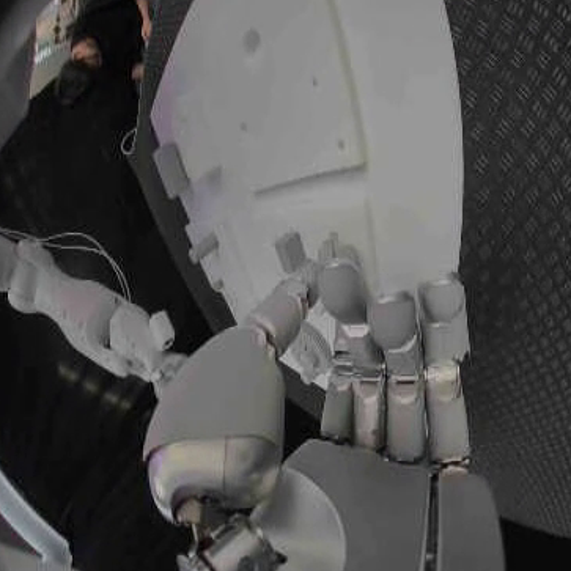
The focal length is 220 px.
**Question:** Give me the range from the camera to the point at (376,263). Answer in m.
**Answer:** approximately 0.128 meters

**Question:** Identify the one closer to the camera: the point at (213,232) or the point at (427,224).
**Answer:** the point at (427,224)

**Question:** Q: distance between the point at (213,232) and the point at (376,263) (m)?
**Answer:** approximately 0.206 meters

